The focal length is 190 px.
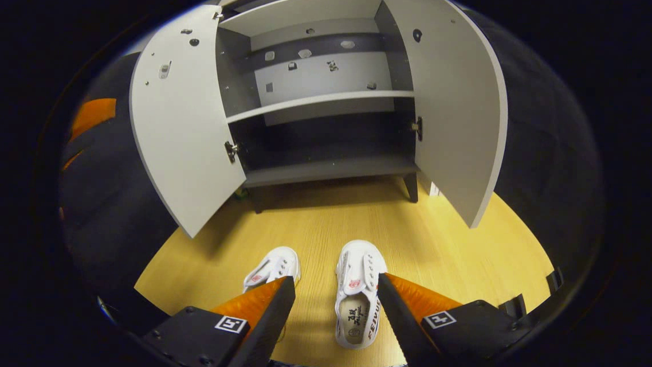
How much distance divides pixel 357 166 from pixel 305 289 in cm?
33.9

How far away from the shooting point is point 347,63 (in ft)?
1.721

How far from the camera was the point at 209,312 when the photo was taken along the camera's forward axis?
0.060 meters

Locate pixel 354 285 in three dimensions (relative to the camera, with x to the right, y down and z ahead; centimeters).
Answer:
(3.9, 15.8, 21.4)

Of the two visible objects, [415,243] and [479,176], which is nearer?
[479,176]

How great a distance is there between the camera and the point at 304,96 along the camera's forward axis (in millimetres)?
606

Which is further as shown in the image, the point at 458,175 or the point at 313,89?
the point at 313,89

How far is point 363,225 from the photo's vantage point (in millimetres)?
431

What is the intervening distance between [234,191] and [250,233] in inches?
5.59

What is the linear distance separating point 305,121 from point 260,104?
196mm

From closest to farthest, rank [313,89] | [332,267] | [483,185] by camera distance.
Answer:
[483,185]
[332,267]
[313,89]

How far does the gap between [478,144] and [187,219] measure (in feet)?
1.569

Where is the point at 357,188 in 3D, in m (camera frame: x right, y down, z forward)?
(0.101, 0.017, 0.587)

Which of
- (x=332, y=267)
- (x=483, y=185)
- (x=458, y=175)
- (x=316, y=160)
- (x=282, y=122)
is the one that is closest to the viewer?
(x=483, y=185)

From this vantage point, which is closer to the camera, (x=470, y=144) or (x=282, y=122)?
(x=470, y=144)

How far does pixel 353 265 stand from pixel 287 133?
604 mm

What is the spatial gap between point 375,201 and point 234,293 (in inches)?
17.75

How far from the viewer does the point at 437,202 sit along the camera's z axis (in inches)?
17.98

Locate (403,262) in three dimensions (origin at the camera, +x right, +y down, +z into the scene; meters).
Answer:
(0.152, 0.174, 0.308)

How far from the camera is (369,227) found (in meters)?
0.421

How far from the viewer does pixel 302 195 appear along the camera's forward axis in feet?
1.974

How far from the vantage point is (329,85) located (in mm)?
578

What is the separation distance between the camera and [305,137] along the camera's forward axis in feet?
2.293
